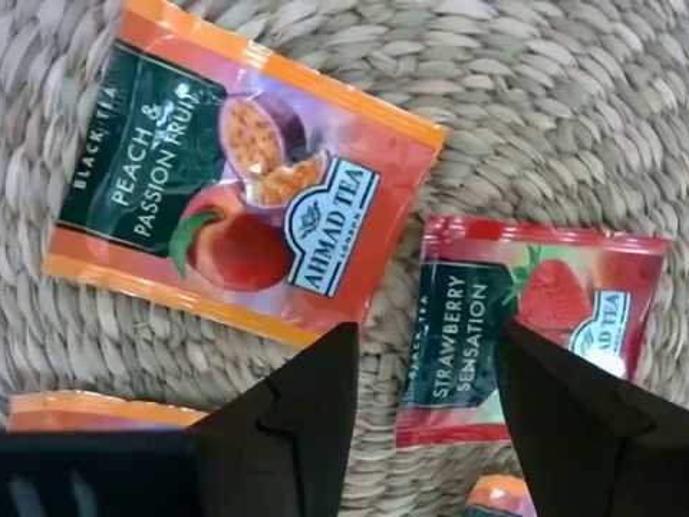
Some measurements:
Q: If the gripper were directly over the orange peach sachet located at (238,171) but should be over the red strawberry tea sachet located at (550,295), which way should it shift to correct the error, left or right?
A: right
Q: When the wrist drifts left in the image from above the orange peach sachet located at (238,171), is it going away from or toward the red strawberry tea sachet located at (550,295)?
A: away from
